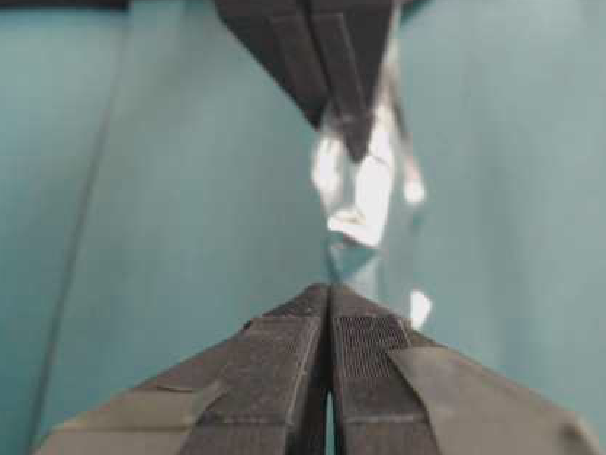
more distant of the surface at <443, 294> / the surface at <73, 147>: The surface at <73, 147>.
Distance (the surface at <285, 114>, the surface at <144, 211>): 4.3 in.
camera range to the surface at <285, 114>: 21.8 in.
